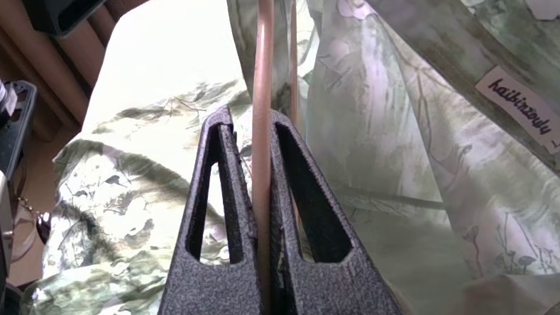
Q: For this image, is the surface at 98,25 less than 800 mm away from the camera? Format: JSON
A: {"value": false}
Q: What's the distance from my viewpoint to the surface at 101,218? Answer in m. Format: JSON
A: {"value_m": 0.458}
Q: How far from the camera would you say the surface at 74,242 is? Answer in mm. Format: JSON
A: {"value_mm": 456}
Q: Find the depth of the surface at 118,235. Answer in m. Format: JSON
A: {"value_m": 0.437}
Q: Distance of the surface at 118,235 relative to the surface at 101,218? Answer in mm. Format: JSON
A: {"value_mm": 36}
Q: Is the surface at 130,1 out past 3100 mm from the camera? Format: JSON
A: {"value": false}
